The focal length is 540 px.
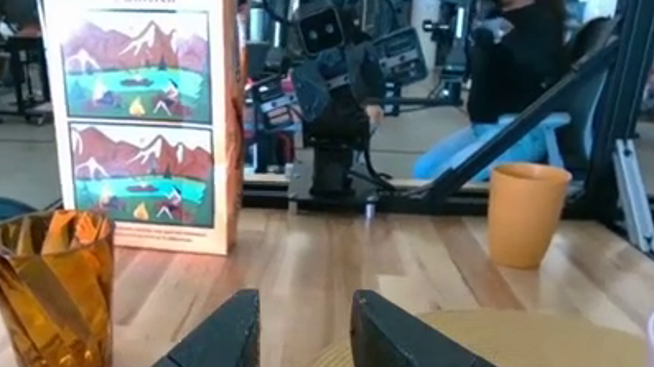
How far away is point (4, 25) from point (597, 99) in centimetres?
528.8

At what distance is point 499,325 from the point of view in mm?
474

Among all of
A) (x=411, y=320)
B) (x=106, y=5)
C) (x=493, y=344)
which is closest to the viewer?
(x=411, y=320)

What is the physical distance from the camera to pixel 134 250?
593 millimetres

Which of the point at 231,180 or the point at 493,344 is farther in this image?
the point at 231,180

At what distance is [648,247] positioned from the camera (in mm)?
674

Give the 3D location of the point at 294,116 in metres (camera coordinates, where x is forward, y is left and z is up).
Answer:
(0.592, 0.038, 0.073)

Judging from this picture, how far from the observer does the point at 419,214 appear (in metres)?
0.764

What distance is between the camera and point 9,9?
4697 millimetres

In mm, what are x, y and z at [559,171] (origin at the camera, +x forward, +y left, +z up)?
(609, -247, 11)

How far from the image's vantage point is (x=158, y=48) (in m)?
0.533

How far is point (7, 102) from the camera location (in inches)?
212.71

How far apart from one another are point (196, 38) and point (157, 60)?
4.9 cm

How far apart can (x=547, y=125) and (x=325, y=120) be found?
31.5 centimetres

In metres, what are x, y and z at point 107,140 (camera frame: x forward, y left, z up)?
(0.566, 0.241, 0.047)

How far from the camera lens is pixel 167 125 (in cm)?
55.8

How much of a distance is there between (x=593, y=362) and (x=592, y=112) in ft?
1.398

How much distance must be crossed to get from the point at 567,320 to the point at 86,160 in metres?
0.510

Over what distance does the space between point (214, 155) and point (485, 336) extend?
316 mm

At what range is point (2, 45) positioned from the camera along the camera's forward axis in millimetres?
4781

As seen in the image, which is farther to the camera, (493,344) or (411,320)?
(493,344)

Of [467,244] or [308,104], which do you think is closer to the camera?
[308,104]

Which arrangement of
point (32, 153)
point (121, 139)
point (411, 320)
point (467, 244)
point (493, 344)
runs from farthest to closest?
1. point (32, 153)
2. point (467, 244)
3. point (121, 139)
4. point (493, 344)
5. point (411, 320)
